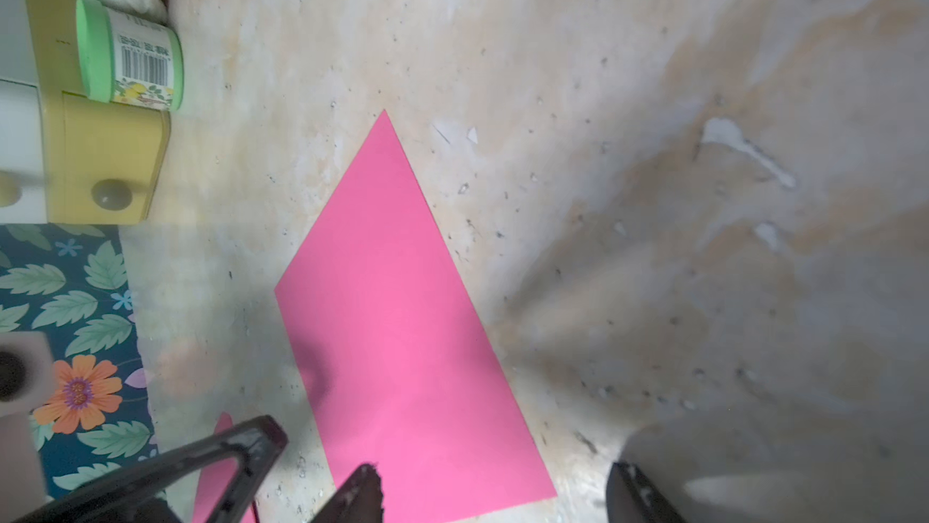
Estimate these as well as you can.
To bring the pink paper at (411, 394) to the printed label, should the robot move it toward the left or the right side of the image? left
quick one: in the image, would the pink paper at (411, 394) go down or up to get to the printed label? up
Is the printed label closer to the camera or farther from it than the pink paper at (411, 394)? farther
